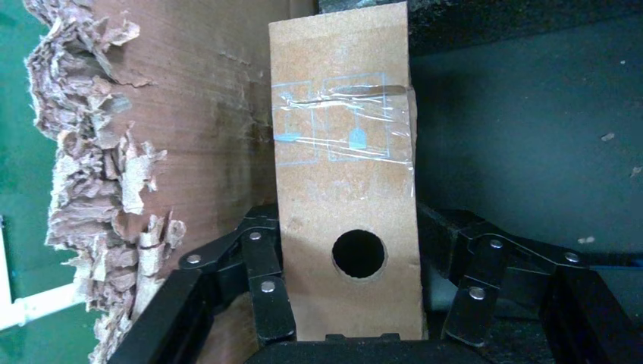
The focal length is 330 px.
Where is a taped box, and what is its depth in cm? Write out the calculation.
Pixel: (342, 132)
Opposite edges: (277, 177), (413, 170)
Size in pixels = √((413 - 277)² + (177 - 170)²) = 136 px
True size ≈ 5.2 cm
Depth = focal length × true size / size in pixels = 330 × 5.2 / 136 = 12.6 cm
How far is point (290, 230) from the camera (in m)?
0.130
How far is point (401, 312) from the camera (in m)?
0.124
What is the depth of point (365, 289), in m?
0.126
